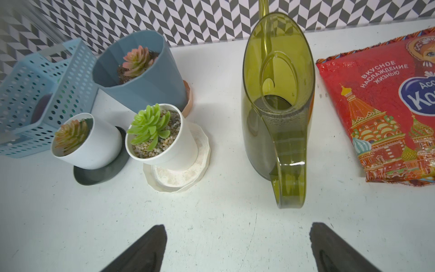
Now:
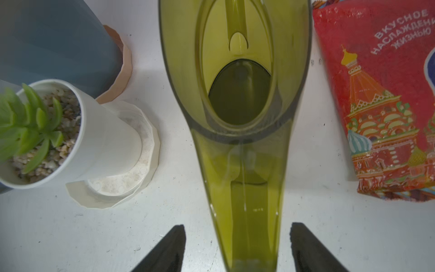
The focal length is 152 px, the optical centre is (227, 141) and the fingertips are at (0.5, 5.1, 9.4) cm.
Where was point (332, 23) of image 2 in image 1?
[332, 71]
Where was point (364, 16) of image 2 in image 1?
[352, 66]
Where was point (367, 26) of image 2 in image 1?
[356, 72]
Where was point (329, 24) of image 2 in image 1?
[330, 72]
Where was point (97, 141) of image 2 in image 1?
[181, 140]
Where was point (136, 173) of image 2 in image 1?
[193, 170]
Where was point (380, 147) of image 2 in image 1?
[378, 147]
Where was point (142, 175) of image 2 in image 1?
[197, 172]
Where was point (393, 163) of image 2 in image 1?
[390, 157]
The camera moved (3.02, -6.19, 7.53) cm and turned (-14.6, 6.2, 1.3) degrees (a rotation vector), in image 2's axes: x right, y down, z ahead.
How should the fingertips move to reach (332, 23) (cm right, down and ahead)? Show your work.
In image 1: (332, 71)
Lens distortion: small, but non-square pixels can throw off triangulation
Depth by eye ~ 19.6 cm
Right of the camera ~ 13.5 cm
Down from the camera ~ -14.4 cm
Offset = (right, down, depth) - fingertips = (13.5, -14.4, 19.6) - (0.5, 5.1, 9.4) = (13.0, -19.5, 10.2) cm
Between the fingers? no
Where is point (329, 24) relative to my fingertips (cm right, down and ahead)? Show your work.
In image 1: (330, 72)
Lens distortion: small, but non-square pixels can throw off triangulation
Depth by eye ~ 19.7 cm
Right of the camera ~ 13.1 cm
Down from the camera ~ -14.2 cm
Offset = (right, down, depth) - fingertips = (13.1, -14.2, 19.7) - (0.5, 5.1, 9.4) = (12.6, -19.3, 10.3) cm
Between the fingers? no
